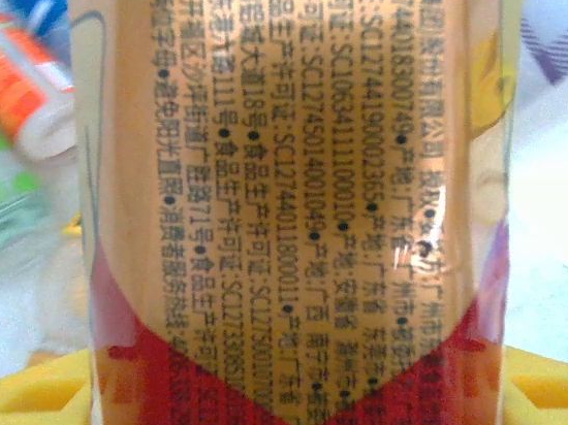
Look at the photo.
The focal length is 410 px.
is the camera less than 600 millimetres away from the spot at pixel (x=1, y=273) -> yes
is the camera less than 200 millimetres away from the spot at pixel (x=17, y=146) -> no
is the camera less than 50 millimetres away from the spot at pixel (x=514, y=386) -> no
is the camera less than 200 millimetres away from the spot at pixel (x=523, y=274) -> no
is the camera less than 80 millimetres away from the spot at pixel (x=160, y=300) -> yes
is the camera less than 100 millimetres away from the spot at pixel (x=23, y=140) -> no
